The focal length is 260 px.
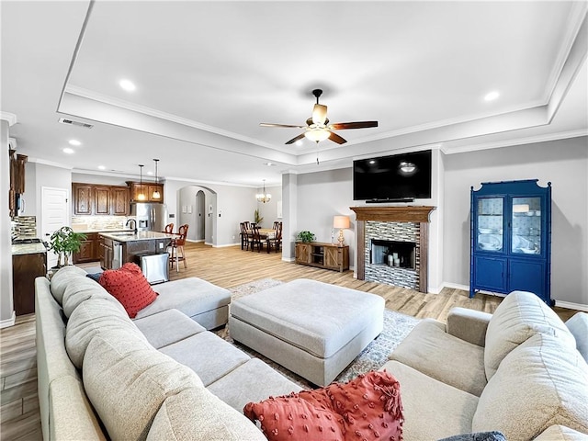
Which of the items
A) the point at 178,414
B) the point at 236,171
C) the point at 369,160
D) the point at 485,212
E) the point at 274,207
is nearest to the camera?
the point at 178,414

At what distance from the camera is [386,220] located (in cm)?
503

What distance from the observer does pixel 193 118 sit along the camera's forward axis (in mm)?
3881

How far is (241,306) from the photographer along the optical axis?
2553 mm

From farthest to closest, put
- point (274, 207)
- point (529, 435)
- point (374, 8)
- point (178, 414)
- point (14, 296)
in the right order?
point (274, 207) → point (14, 296) → point (374, 8) → point (529, 435) → point (178, 414)

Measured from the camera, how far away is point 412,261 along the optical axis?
499 cm

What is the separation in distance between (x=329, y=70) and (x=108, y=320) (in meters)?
2.70

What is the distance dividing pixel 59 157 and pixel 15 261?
3.21 m

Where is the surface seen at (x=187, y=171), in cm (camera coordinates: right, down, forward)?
(-301, -139, 739)

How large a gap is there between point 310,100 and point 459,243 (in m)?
3.68

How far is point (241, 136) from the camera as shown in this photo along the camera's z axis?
186 inches

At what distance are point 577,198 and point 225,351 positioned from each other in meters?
5.10

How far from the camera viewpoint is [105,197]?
7.70m

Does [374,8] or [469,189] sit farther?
[469,189]

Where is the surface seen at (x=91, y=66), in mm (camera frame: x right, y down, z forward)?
(-1964, -1492, 2525)

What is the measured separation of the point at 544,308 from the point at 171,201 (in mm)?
8972

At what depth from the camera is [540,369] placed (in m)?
0.97

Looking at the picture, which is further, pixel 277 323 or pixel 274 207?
pixel 274 207

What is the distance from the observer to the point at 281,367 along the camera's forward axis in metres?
2.30

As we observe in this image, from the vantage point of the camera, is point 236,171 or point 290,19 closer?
point 290,19

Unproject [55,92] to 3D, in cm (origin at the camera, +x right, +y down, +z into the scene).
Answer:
(-232, -125, 254)

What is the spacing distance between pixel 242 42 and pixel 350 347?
2757mm

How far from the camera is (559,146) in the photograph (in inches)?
152
